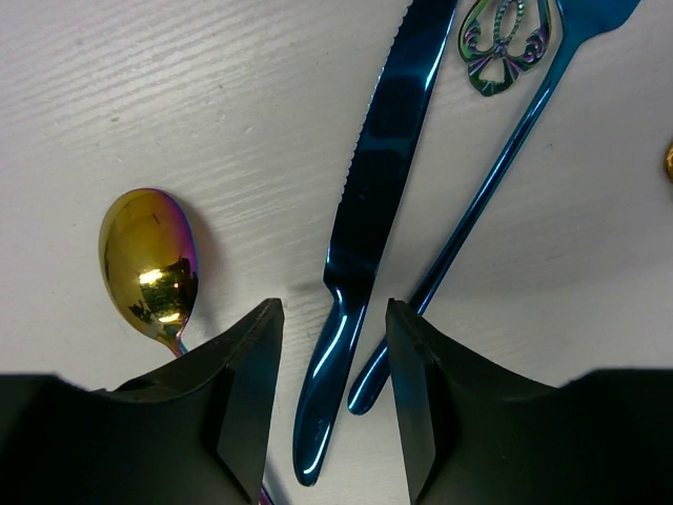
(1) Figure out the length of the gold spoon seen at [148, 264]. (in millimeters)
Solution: 54
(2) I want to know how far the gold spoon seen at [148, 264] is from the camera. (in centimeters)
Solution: 14.3
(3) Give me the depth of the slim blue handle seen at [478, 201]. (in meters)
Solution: 0.141
